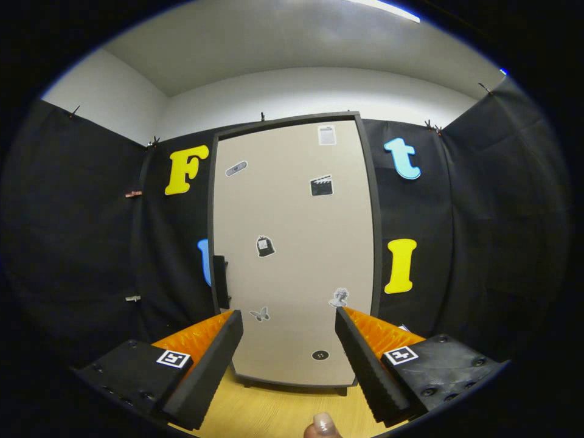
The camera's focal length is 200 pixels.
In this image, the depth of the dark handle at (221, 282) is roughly 41.8 centimetres.
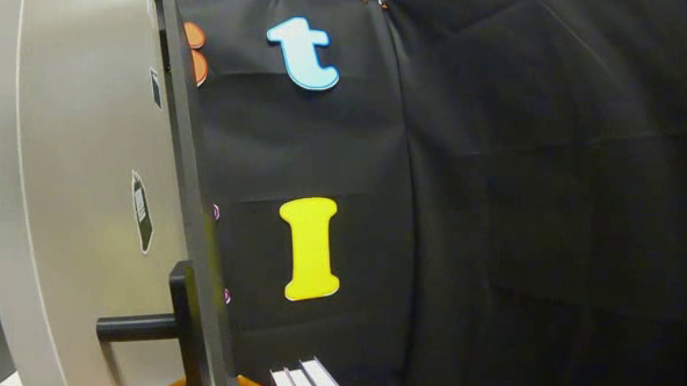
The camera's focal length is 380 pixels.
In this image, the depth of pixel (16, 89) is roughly 6.6 centimetres.
